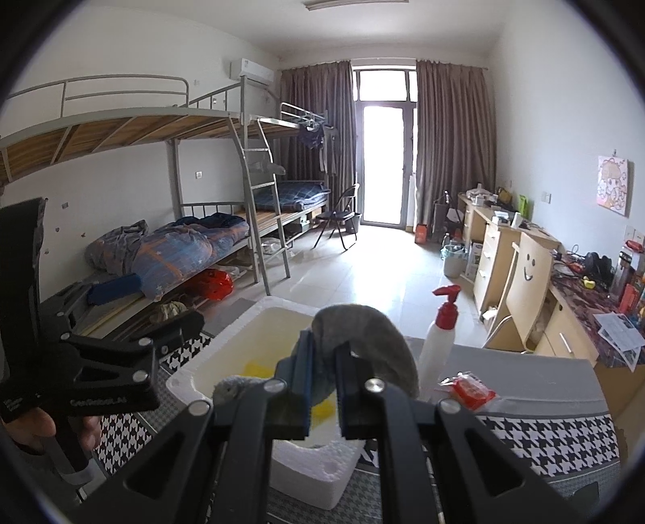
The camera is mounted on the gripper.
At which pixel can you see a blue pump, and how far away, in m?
no blue pump visible

Give the pixel coordinates of a red packet.
(471, 389)

